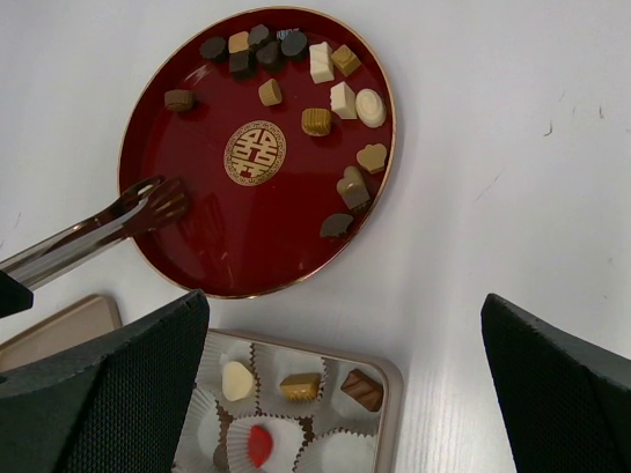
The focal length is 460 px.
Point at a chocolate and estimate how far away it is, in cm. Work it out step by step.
Position in the image: (358, 386)
Edge pixels: (356, 401), (373, 379)
Apparent span = √((373 − 356)² + (401 − 379)²) = 28 px
Physical span ≈ 2.3 cm
Depth = focal length × physical span ÷ apparent span = 460 × 2.3 ÷ 28 = 37.8 cm
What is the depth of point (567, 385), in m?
0.091
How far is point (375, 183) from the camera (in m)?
0.406
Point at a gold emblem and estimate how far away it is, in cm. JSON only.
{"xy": [255, 149], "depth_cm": 46.1}
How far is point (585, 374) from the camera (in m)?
0.085
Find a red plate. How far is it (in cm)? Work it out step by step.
Position in the image: (248, 242)
Edge pixels: (149, 261), (365, 45)
Apparent span = √((365 − 149)² + (261 − 45)²) = 305 px
Physical span ≈ 29.8 cm
Depth = focal length × physical span ÷ apparent span = 460 × 29.8 ÷ 305 = 44.9 cm
